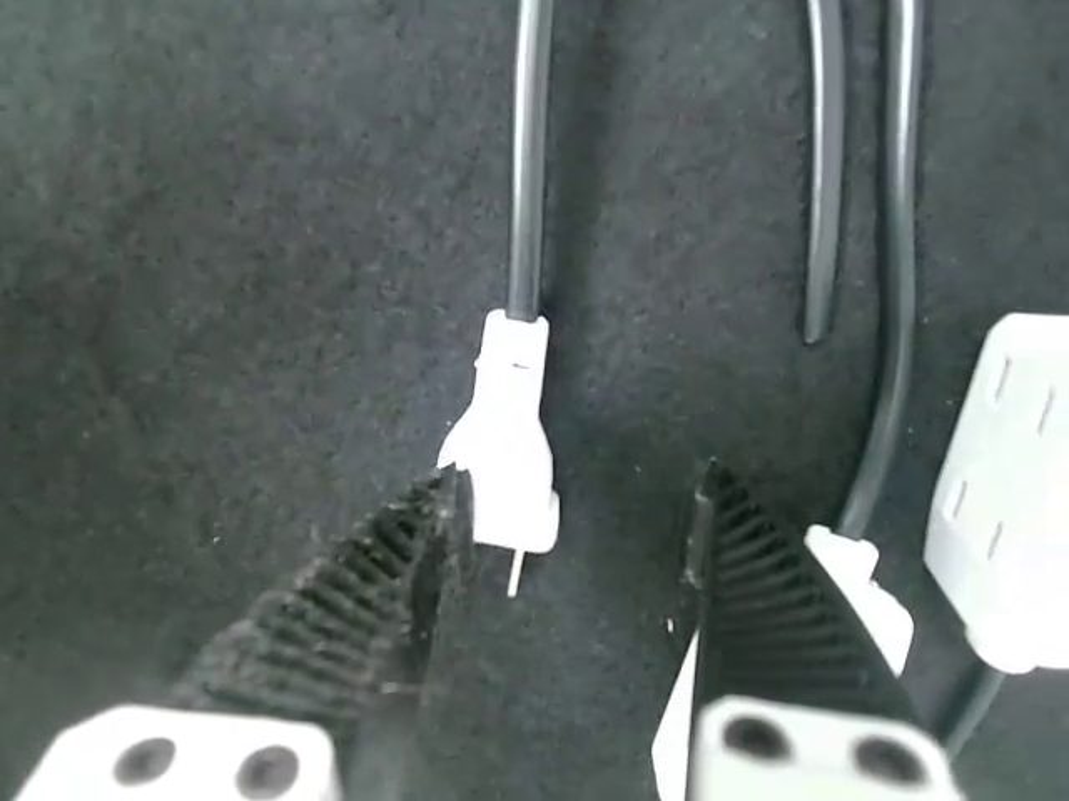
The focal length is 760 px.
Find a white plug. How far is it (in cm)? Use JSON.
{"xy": [498, 443], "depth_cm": 12.4}
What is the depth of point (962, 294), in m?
0.121
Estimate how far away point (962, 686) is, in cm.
14.5
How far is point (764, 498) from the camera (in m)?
0.135
